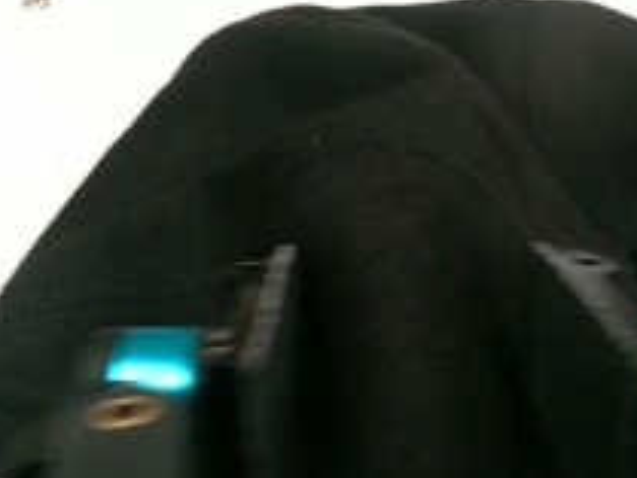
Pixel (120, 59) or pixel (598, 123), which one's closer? pixel (598, 123)
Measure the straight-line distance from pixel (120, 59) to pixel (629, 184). 233 millimetres
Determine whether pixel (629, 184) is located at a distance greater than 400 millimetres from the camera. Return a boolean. false
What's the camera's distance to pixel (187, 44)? 312 millimetres
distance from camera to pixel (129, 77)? 302 millimetres
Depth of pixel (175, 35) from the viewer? 319 millimetres
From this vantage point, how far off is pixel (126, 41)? 323 millimetres
